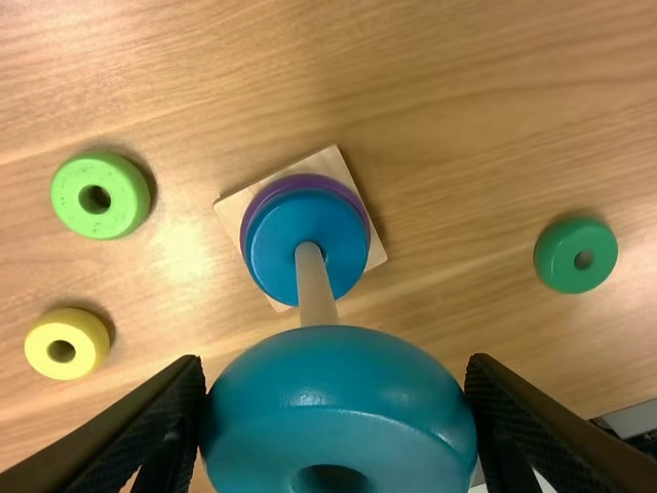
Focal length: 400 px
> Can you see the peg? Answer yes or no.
yes
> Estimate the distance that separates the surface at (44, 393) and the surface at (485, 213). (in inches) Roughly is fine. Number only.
13
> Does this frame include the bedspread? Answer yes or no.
no
